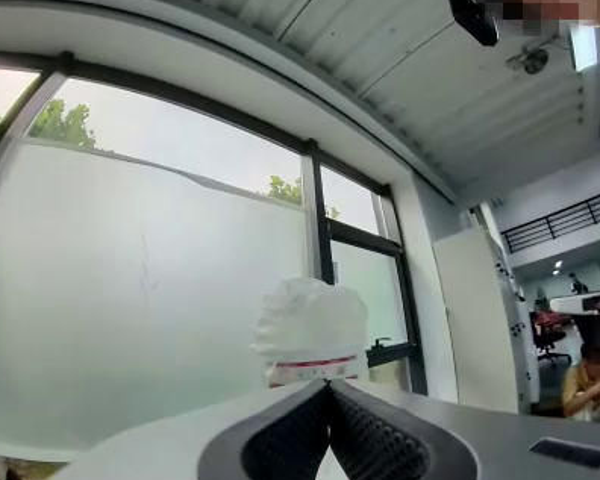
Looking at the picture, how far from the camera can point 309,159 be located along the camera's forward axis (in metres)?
1.579

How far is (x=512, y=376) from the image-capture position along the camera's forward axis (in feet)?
3.026

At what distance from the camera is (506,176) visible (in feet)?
7.050

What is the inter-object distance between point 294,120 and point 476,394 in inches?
88.77

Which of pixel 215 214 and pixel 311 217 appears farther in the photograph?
pixel 311 217

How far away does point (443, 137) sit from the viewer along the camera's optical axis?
193.7 cm

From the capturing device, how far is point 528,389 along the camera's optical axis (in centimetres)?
103.9

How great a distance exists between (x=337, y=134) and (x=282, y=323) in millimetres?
1548

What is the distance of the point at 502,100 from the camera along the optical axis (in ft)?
4.758

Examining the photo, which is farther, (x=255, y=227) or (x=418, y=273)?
(x=418, y=273)

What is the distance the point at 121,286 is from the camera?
0.757m

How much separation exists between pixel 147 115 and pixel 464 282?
2.222 metres

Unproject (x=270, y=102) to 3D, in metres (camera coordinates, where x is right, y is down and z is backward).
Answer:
(-0.196, -0.867, -1.367)

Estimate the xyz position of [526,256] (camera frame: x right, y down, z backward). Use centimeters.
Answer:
(688.9, 29.0, -512.7)

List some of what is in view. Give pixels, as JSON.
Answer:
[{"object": "wrapped water bottle", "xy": [309, 330]}]

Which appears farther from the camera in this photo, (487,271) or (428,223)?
(428,223)

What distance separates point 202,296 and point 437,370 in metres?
1.659

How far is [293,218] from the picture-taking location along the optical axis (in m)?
1.369
